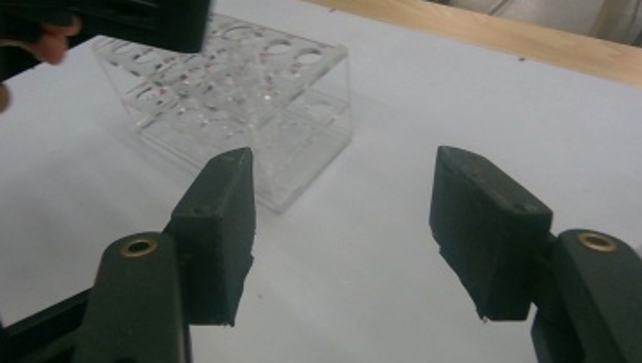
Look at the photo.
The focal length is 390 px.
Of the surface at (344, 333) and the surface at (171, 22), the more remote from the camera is the surface at (344, 333).
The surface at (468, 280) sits 0.088 metres from the camera.
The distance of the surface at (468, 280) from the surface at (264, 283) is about 0.141 metres.
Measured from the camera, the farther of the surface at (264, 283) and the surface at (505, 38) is the surface at (505, 38).
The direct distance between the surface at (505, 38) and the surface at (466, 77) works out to 0.116 metres.
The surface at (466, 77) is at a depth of 0.315 metres.
